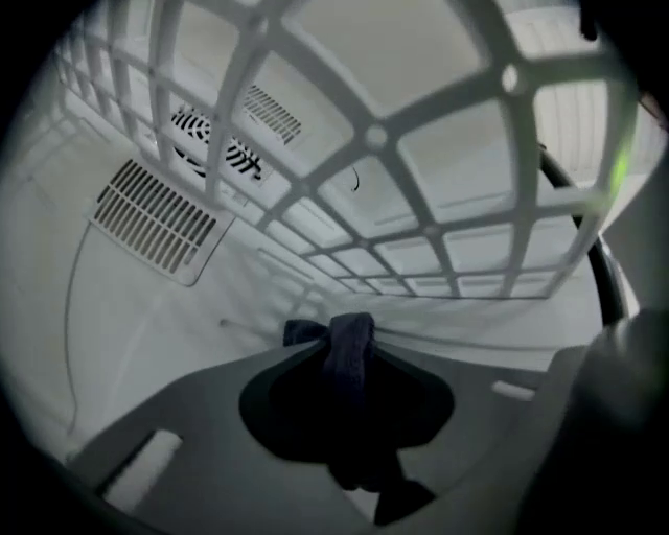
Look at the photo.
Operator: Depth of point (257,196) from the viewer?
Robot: 6.4 centimetres
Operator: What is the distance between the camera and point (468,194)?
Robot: 11.1 centimetres
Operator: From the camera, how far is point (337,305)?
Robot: 15.0 centimetres
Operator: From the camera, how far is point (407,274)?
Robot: 8.2 centimetres
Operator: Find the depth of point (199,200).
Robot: 8.7 centimetres
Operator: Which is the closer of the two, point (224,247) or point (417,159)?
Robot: point (224,247)
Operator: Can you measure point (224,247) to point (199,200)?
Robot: 4.0 centimetres
